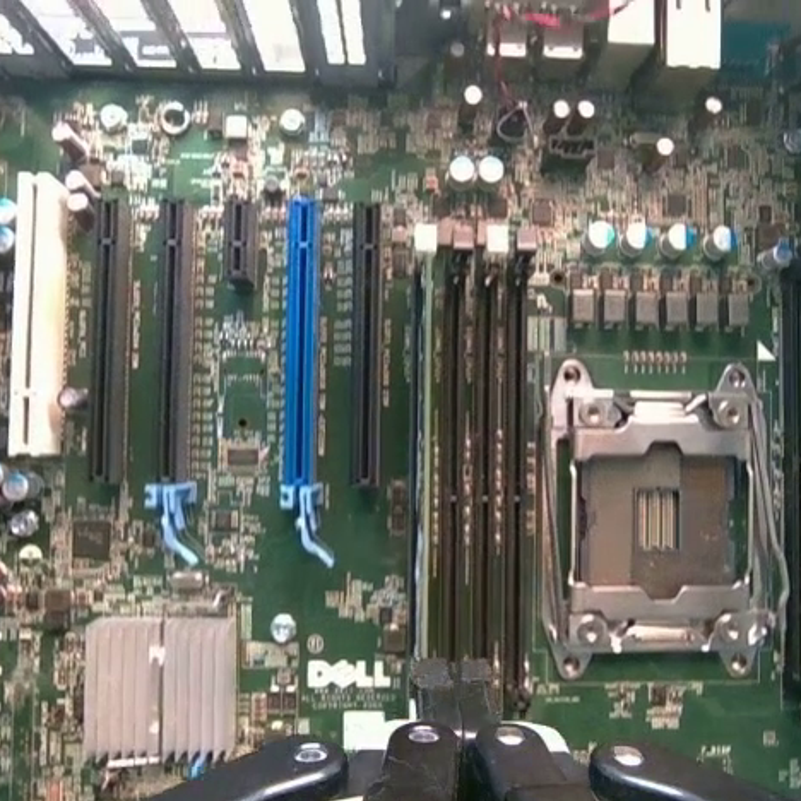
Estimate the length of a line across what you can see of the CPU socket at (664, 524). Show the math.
Physical size ≈ 8.6 cm
Endpoints: (664, 391), (664, 652)
Size in pixels = 652 − 391 = 261 px
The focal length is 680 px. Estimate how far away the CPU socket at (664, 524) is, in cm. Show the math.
Depth = focal length × physical size ÷ size in pixels = 680 × 8.6 ÷ 261 = 22.4 cm
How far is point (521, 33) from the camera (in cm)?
21.2
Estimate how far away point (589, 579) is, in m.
0.220
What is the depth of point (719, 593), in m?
0.220
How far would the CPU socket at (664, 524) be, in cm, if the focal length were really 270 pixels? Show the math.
Depth = focal length × physical size ÷ size in pixels = 270 × 8.6 ÷ 261 = 8.9 cm
